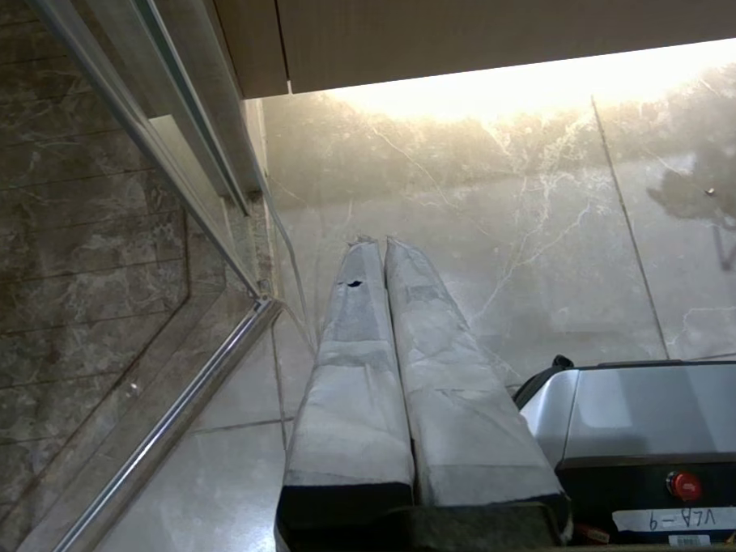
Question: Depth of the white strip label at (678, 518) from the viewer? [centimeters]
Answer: 53.8 cm

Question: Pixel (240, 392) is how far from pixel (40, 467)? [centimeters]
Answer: 29.0 cm

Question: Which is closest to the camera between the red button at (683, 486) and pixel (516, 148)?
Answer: The red button at (683, 486)

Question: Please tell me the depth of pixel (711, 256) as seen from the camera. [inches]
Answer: 34.3 in

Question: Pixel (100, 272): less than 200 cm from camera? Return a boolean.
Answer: True

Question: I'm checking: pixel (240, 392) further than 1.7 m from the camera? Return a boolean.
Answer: False

